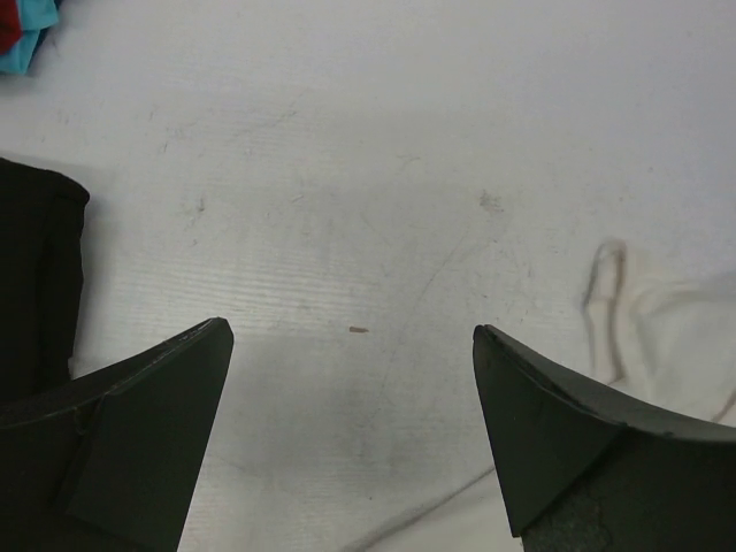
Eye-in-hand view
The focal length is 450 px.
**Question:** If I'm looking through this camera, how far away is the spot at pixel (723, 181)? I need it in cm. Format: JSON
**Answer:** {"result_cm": 35.9}

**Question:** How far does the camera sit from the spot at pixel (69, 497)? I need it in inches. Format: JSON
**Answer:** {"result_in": 2.8}

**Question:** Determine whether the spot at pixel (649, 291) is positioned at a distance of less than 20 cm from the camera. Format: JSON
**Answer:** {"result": false}

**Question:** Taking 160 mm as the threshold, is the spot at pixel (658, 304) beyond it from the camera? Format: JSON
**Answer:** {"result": true}

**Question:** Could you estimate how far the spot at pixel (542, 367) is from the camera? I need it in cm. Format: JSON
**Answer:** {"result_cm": 10.3}

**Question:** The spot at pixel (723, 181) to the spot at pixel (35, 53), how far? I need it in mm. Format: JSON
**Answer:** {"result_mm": 501}

